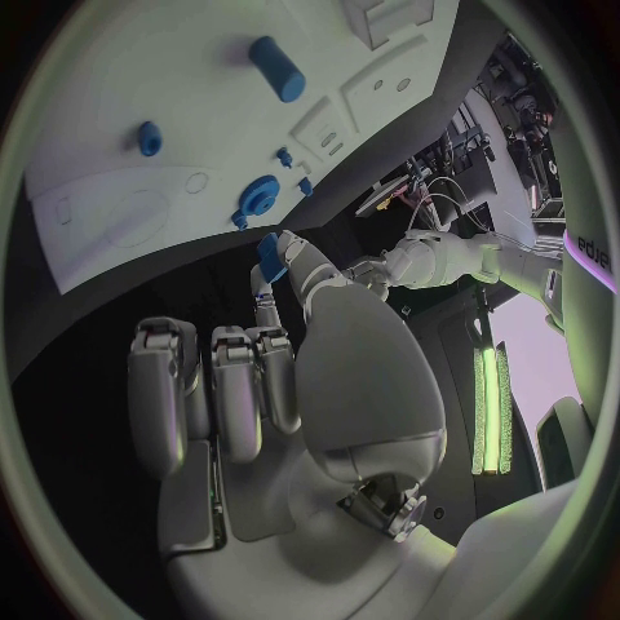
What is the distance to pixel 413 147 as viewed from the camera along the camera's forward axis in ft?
1.284

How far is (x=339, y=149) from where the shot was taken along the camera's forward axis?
0.714 ft

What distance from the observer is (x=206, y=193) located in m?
0.149

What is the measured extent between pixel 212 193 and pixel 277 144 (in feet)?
0.268

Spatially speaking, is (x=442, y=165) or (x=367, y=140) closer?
(x=367, y=140)

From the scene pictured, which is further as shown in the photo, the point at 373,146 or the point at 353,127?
the point at 373,146

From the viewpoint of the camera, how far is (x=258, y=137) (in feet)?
0.427

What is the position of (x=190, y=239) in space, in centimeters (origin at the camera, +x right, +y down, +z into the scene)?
(-15.3, -7.6, 19.5)

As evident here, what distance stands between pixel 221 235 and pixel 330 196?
1.036 ft

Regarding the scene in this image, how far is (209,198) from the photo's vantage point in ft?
0.526

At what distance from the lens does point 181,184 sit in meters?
0.115

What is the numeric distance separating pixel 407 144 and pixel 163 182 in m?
0.541

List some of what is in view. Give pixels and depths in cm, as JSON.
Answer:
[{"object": "blue gear", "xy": [258, 196], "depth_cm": 20.5}]

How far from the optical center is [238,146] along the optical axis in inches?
4.82

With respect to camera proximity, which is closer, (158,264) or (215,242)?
(158,264)

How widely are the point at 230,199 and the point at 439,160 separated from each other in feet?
2.905

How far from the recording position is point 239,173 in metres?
0.161

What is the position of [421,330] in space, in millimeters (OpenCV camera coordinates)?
(1952, 259, 2532)
